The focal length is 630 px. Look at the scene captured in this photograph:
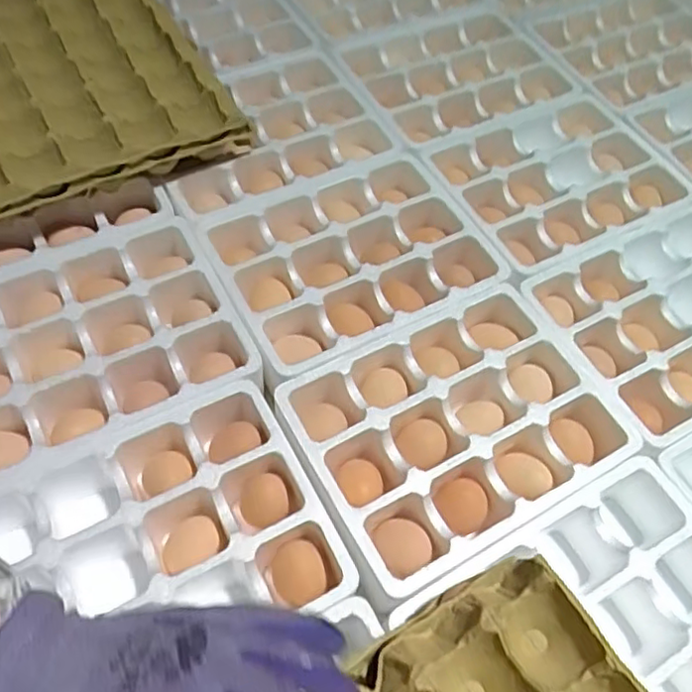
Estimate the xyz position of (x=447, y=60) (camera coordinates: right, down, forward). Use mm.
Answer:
(120, -338, 743)

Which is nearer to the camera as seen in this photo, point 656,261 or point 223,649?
point 223,649

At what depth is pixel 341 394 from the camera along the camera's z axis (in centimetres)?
53.2

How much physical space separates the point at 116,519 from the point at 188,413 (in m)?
0.09

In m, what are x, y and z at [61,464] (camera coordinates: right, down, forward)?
(-0.211, 0.088, 0.465)

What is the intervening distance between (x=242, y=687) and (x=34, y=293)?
0.41 m

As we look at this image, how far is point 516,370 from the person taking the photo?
0.57 meters

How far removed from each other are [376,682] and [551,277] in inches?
15.15

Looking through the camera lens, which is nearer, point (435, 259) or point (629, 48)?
point (435, 259)

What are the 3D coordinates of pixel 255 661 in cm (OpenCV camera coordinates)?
(-4.0, 14.1, 28.0)

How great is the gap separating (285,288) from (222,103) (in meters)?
0.20

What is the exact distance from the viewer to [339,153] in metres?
0.66

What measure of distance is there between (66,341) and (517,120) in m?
0.52

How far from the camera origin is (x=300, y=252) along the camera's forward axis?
580 millimetres

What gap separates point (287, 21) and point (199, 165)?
0.761 feet

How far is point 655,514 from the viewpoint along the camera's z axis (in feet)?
1.57

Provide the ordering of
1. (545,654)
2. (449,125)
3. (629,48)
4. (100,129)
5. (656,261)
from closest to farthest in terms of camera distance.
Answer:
(545,654) → (100,129) → (656,261) → (449,125) → (629,48)

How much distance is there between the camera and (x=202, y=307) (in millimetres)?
573

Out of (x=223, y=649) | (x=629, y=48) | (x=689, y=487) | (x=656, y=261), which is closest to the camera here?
(x=223, y=649)

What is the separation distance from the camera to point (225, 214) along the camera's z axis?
0.58m

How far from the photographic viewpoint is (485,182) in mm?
638

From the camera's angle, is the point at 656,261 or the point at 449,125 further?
the point at 449,125

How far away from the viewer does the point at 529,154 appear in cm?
66.6
